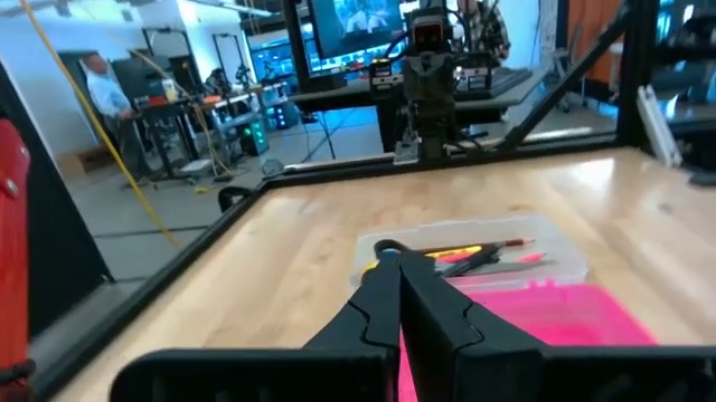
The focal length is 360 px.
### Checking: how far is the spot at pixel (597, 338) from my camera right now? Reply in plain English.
28.0 centimeters, roughly.

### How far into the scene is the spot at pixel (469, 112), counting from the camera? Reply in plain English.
The depth is 93.9 centimeters.

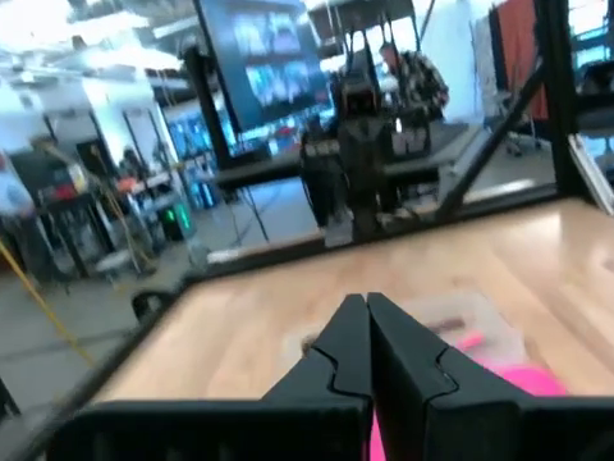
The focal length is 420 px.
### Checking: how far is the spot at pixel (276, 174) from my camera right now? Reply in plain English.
122.0 centimeters, roughly.

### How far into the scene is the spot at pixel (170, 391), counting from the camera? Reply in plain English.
The depth is 48.4 centimeters.

